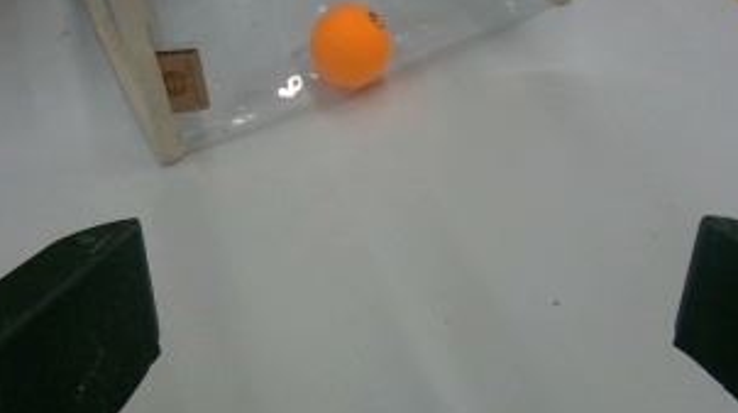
Input: I'm wondering whether the orange ball is less wide than 5cm. Yes or no?
Output: yes
Input: What's the distance from my viewpoint to the orange ball in centimetres? Tell me briefly.
Output: Approximately 25.2cm.
